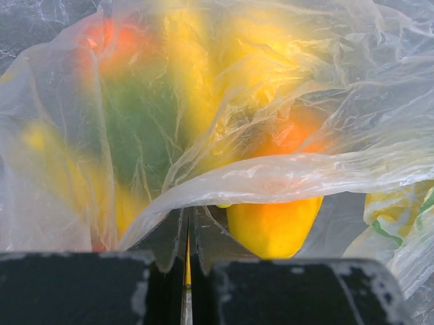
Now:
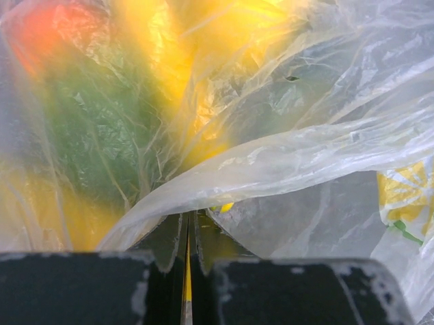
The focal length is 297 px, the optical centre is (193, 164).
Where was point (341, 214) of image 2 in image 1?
[330, 222]
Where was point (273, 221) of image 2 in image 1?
hidden
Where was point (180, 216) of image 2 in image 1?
on the gripper
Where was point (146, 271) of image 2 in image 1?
on the gripper
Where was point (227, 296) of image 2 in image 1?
on the gripper
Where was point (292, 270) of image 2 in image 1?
on the gripper
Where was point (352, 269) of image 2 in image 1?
on the gripper
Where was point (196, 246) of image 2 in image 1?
on the gripper
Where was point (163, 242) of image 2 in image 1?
on the gripper
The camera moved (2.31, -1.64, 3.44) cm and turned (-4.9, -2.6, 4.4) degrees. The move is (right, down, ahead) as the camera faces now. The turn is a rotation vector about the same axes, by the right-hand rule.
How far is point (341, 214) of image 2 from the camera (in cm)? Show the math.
In image 1: (330, 222)
Lens distortion: small
Corrected for the turn = (330, 222) rotated by (4.9, 2.6, -4.4) degrees = (348, 186)
Parallax in y = 186 - 214 = -28 px
Pixels from centre = 186 - 164 = 22 px
Depth = (focal length × move down - pixels from centre × move ahead) / parallax = (297 × (-1.64) - 22 × 3.44) / (-28) = (-487.08 - 75.68) / (-28) = -562.76 / (-28) = 20.1 cm
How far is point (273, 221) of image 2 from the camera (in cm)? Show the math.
In image 1: hidden, so can't triangulate
Depth by eye ≈ 19.7 cm
